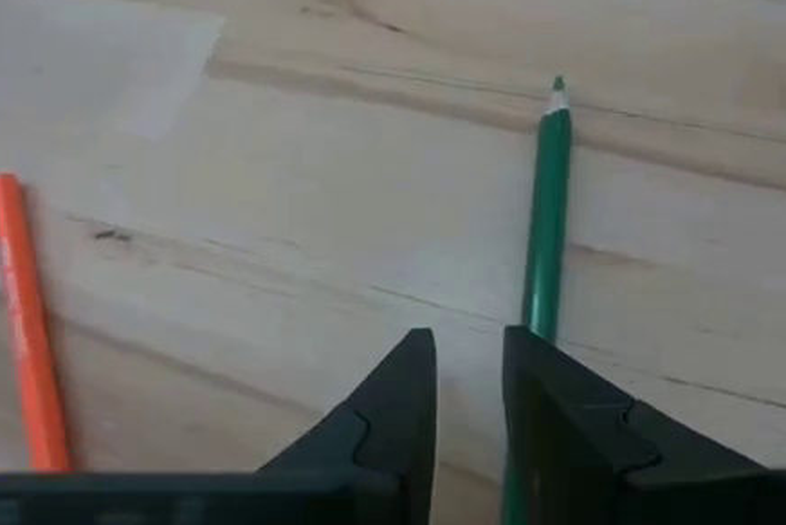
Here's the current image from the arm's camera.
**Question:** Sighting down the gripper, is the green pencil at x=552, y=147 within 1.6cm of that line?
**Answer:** Nope.

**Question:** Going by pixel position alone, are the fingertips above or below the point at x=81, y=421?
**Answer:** Above.

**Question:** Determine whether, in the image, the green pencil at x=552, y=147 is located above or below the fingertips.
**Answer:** Above.

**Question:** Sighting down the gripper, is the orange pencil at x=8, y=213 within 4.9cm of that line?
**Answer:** Nope.

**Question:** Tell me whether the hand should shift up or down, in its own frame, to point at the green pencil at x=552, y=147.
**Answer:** Up.

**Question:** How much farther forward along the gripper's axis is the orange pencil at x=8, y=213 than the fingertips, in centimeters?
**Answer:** 5.3cm.

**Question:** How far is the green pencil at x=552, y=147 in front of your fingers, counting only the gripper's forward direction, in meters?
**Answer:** 0.039m.

